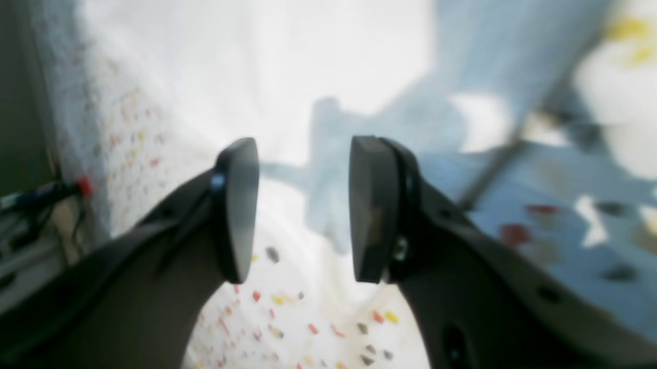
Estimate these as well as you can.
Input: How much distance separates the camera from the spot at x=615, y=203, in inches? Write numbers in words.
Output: four inches
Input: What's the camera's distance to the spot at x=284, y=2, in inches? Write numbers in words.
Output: six inches
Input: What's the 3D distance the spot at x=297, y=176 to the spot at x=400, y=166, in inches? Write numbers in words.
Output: four inches
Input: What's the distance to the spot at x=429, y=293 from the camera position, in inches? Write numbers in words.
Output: three inches
